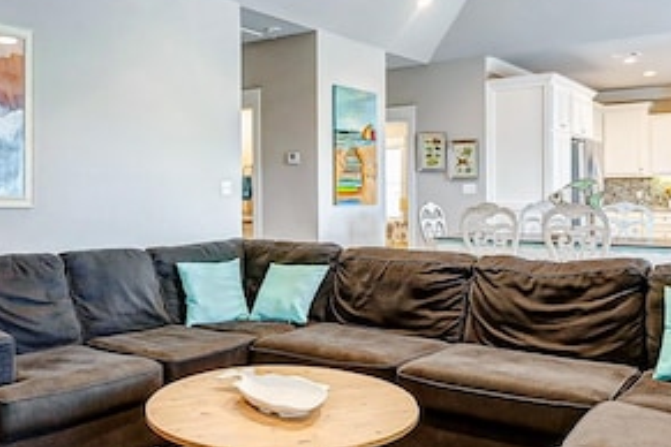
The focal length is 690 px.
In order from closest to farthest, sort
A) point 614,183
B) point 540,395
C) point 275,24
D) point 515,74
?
point 540,395 < point 275,24 < point 515,74 < point 614,183

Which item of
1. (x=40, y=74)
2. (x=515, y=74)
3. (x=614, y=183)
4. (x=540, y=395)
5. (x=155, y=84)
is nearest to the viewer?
(x=540, y=395)

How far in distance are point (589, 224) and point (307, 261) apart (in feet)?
6.13

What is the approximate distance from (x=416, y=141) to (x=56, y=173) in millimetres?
5042

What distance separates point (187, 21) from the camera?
16.9 ft

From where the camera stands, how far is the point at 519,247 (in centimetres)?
505

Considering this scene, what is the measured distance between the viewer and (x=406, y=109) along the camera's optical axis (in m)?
8.50

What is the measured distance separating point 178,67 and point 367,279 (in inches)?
90.6

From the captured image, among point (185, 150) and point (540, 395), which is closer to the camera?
point (540, 395)

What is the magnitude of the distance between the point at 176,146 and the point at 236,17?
1236 millimetres

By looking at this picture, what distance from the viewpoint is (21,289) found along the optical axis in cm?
331

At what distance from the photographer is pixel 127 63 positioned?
474 cm

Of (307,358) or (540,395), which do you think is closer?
(540,395)

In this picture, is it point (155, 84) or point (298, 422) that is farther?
point (155, 84)

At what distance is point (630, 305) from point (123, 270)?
259cm

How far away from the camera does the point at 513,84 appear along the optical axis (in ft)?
26.4

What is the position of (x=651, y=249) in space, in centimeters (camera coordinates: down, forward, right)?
(16, 478, 206)

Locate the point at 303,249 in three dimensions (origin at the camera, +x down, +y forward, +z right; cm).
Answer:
(16, 435, -22)

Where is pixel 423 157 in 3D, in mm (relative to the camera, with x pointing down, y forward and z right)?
(-805, 8442, 1020)

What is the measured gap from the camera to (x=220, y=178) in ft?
18.2

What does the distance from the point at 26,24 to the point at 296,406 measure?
316 cm

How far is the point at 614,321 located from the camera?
3320 millimetres

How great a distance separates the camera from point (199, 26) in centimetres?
526
